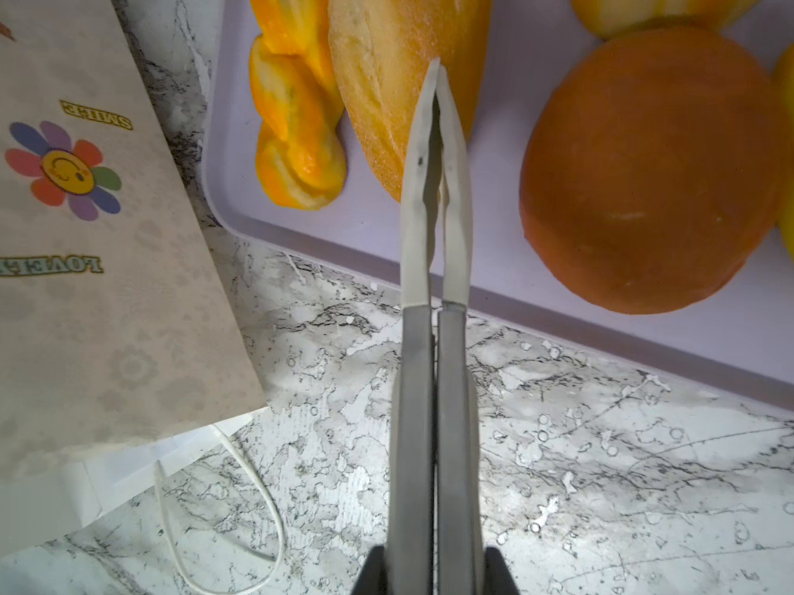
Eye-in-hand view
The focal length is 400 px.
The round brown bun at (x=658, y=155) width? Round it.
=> 0.09 meters
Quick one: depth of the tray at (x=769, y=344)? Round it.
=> 0.17 meters
